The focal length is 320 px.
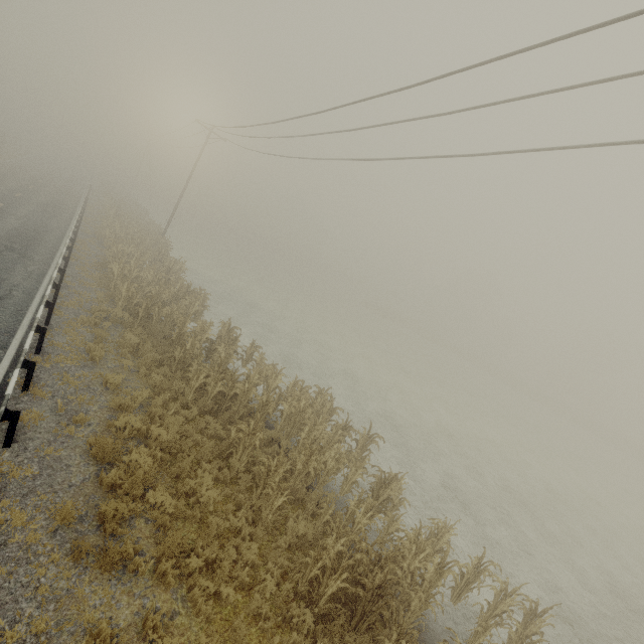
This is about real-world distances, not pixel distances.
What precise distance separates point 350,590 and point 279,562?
1.86 metres

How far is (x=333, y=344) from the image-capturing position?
2925 cm

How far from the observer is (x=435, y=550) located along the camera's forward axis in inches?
355

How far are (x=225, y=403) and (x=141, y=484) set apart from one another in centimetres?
460

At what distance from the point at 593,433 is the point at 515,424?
2749 cm

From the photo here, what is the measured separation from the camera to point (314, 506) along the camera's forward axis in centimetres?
913

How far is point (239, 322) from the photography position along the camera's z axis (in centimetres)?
2267

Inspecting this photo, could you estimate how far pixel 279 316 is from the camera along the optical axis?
96.6 ft

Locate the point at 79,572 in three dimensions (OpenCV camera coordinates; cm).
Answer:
(-415, 429, 552)

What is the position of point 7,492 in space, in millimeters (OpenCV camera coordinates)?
(-5978, 3242, 6121)

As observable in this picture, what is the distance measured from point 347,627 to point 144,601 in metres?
3.86

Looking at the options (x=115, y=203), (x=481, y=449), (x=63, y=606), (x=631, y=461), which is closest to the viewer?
(x=63, y=606)

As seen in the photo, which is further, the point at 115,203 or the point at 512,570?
the point at 115,203

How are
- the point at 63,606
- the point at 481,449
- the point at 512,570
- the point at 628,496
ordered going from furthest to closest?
the point at 628,496
the point at 481,449
the point at 512,570
the point at 63,606

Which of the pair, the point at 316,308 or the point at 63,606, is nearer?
the point at 63,606

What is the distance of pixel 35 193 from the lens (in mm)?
27703

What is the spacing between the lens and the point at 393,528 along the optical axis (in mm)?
8984

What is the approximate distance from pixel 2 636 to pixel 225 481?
473 centimetres

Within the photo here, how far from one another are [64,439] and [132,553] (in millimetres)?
3507

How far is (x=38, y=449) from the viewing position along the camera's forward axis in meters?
7.11

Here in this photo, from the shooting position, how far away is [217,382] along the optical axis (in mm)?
11031
